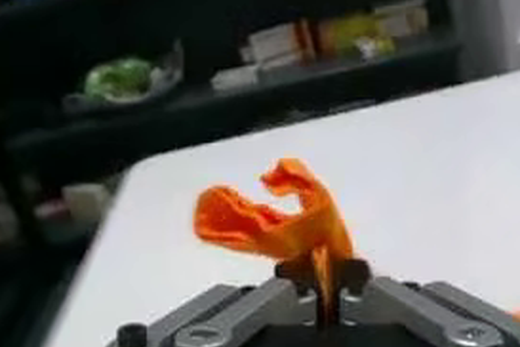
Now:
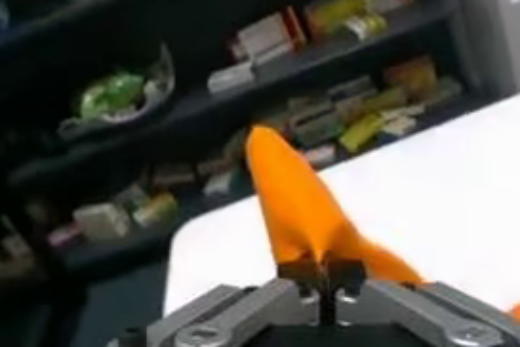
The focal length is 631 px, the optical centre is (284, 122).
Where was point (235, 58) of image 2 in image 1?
[242, 60]
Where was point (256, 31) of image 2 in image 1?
[267, 37]
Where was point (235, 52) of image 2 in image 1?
[243, 54]
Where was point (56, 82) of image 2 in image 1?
[67, 57]
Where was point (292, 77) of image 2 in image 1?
[296, 84]
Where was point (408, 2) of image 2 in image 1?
[419, 30]
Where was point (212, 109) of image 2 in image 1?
[214, 105]
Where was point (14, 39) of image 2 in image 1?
[34, 7]
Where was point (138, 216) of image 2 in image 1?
hidden
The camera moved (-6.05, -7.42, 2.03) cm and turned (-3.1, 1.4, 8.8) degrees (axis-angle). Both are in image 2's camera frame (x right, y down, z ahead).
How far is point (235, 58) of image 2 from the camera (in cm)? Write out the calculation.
Match in image 1: (242, 60)
Lens distortion: small
Without the rotation = (242, 60) rotated by (3.1, -1.4, -8.8) degrees = (215, 34)
Parallax in y = 34 - 58 = -24 px
Pixels from centre = 34 - 122 = -88 px
Depth = (focal length * move down - pixels from centre * move ahead) / parallax = (631 * (-7.42) - (-88) * 2.03) / (-24) = (-4682.02 - (-178.64)) / (-24) = -4503.38 / (-24) = 187.6 cm
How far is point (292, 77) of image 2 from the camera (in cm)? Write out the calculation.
Match in image 1: (296, 84)
Lens distortion: small
Without the rotation = (296, 84) rotated by (3.1, -1.4, -8.8) degrees = (272, 50)
Parallax in y = 50 - 77 = -27 px
Pixels from centre = 50 - 122 = -72 px
Depth = (focal length * move down - pixels from centre * move ahead) / parallax = (631 * (-7.42) - (-72) * 2.03) / (-27) = (-4682.02 - (-146.16)) / (-27) = -4535.86 / (-27) = 168.0 cm
